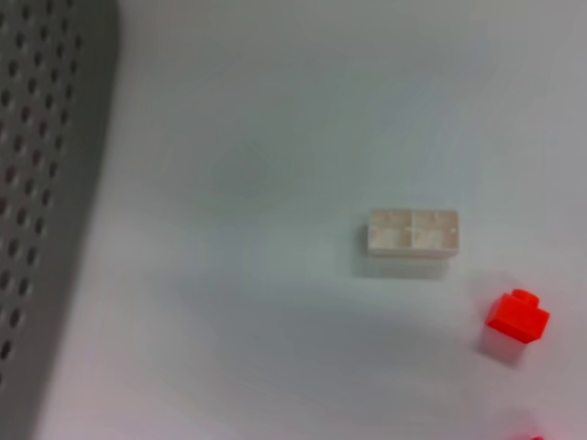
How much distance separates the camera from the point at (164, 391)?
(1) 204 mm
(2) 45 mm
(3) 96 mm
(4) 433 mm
(1)
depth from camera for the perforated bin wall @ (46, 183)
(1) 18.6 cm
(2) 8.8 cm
(1)
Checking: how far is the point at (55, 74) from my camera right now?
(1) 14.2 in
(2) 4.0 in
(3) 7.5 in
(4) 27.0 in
(3)
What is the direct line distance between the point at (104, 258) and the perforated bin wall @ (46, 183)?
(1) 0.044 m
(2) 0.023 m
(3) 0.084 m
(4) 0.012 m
(1)
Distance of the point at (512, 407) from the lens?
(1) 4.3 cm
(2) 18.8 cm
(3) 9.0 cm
(2)
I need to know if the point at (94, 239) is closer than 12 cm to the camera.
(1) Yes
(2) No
(2)
